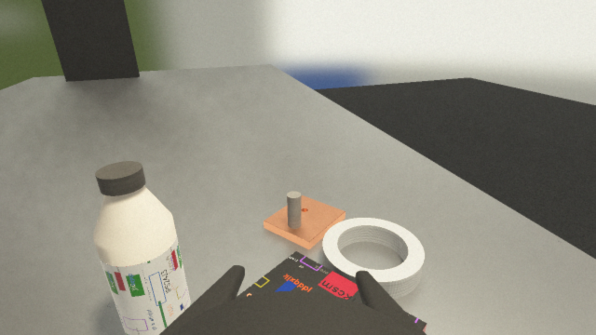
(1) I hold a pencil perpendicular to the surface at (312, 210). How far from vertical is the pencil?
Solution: about 1°
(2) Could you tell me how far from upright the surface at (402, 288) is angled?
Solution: about 0°
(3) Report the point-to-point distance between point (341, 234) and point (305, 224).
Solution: about 55 mm
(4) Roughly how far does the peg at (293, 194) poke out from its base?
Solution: about 44 mm
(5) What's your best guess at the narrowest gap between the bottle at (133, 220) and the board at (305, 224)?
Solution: about 138 mm
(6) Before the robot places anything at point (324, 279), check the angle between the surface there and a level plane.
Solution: about 0°
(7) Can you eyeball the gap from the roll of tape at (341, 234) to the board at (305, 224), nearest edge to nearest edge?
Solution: about 14 mm
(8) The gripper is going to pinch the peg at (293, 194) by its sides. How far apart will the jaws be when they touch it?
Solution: about 17 mm
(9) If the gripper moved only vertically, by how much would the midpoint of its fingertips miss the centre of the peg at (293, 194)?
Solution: about 226 mm
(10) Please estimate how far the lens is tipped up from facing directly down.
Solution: about 65°
